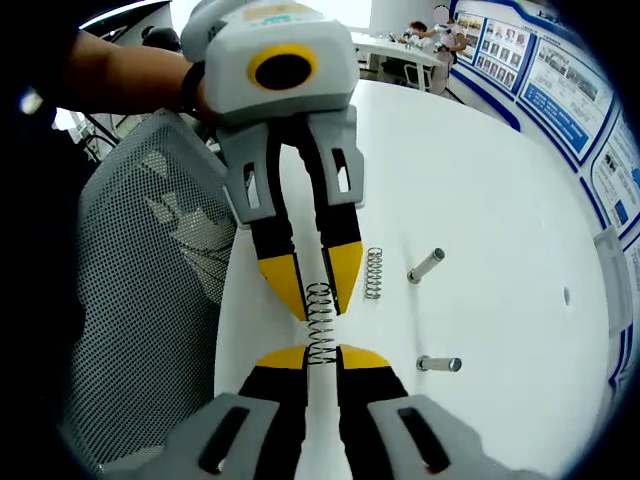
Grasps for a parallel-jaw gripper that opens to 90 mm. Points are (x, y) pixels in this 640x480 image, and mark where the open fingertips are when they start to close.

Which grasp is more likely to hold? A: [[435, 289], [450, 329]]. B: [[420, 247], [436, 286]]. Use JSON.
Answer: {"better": "B", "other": "misses"}

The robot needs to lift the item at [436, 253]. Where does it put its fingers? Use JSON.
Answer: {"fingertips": [[415, 257], [434, 277]]}

